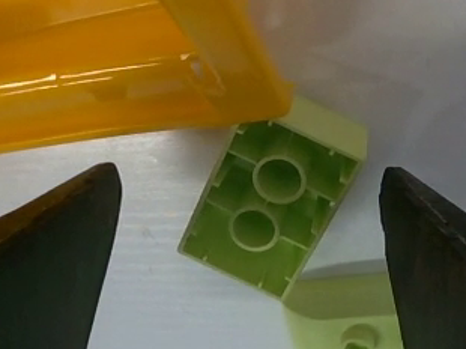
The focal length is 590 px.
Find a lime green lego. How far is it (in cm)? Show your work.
Location: (284, 172)
Edge pixels: (233, 275), (318, 106)
Apparent span = √((318 - 233)² + (275 - 106)²) = 189 px
True span ≈ 4.9 cm
Depth = focal length · true span / apparent span = 590 · 4.9 / 189 = 15.3 cm
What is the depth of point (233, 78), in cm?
10.8
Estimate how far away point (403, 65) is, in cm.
15.1
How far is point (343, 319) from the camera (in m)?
0.163
